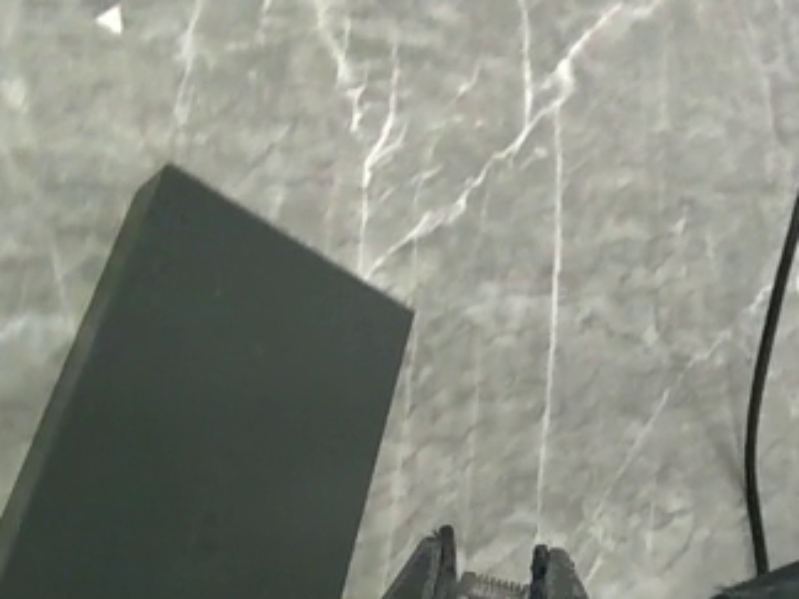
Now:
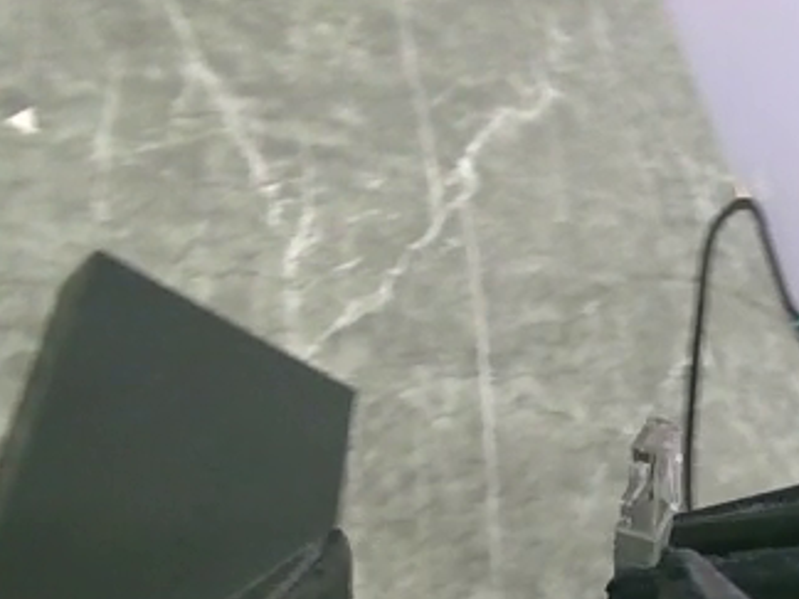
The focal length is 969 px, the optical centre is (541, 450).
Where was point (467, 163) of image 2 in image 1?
[566, 66]
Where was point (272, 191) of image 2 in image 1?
[357, 94]
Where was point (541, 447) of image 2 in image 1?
[604, 370]
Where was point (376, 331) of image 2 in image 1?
[447, 244]
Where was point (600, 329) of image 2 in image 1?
[686, 248]
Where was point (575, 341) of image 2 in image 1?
[657, 261]
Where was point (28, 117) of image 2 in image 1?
[116, 15]
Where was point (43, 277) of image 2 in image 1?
[121, 182]
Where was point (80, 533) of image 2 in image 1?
[131, 442]
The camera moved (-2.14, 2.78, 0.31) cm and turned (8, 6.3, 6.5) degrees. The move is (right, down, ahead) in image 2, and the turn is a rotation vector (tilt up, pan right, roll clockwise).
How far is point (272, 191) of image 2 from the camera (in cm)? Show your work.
In image 1: (357, 94)
Lens distortion: small
Corrected for the turn = (357, 94) rotated by (-8, -6.3, -6.5) degrees = (222, 261)
Shift in y = 261 - 191 = 70 px
Pixels from centre = 261 - 450 = -189 px
Depth = (focal length · move down - pixels from centre · move ahead) / shift = (969 · 2.78 - (-189) · 0.31) / 70 = (2693.82 - (-58.59)) / 70 = 2752.41 / 70 = 39.3 cm
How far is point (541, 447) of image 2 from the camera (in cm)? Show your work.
In image 1: (604, 370)
Lens distortion: small
Corrected for the turn = (604, 370) rotated by (-8, -6.3, -6.5) degrees = (496, 505)
Shift in y = 505 - 447 = 58 px
Pixels from centre = 505 - 450 = 55 px
Depth = (focal length · move down - pixels from centre · move ahead) / shift = (969 · 2.78 - 55 · 0.31) / 58 = (2693.82 - 17.05) / 58 = 2676.77 / 58 = 46.2 cm
